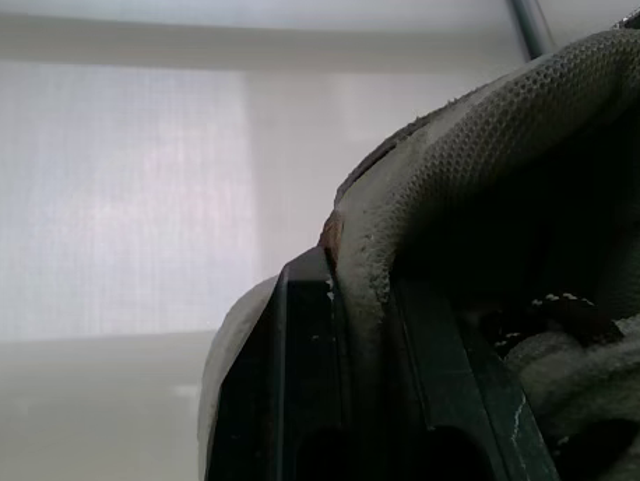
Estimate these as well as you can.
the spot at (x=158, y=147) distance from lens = 0.847 m
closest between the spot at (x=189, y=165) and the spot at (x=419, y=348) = the spot at (x=419, y=348)
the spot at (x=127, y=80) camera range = 0.867 m
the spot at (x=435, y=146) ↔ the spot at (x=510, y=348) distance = 0.032 m
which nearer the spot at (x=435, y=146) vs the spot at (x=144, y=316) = the spot at (x=435, y=146)
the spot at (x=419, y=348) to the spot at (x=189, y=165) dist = 0.818 m
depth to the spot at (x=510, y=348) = 0.083 m
